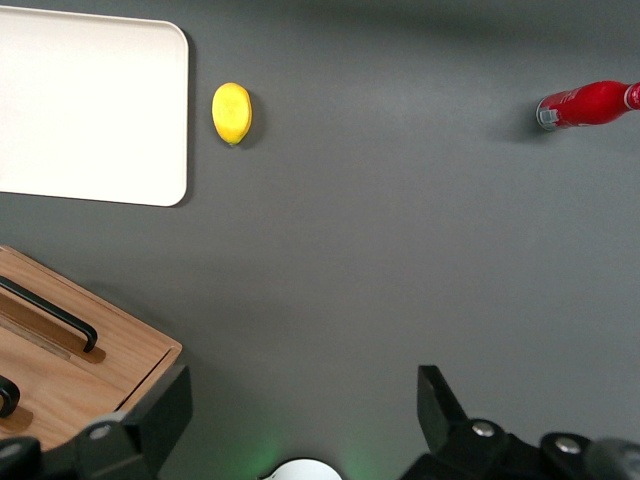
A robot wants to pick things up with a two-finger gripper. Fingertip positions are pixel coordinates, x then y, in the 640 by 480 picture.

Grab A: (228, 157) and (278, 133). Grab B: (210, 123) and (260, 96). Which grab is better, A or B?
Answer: B

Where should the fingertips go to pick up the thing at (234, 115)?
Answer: [[211, 117], [260, 105]]

